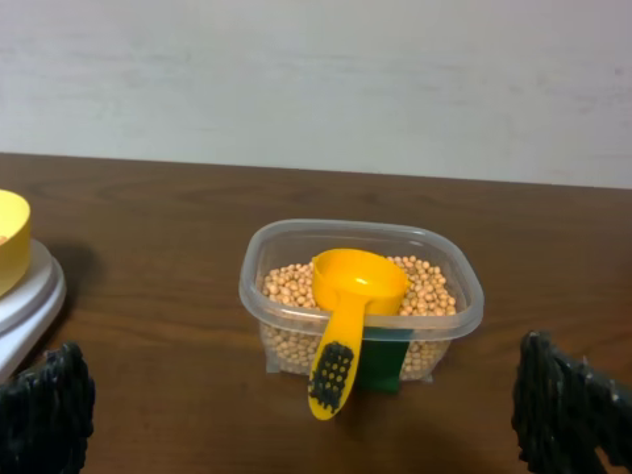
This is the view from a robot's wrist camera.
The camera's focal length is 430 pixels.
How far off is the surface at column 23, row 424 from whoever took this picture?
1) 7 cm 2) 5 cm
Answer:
1)
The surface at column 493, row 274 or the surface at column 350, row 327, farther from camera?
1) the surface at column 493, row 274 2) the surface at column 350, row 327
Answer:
1)
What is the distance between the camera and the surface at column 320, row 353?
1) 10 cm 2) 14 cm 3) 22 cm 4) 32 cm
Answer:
3)
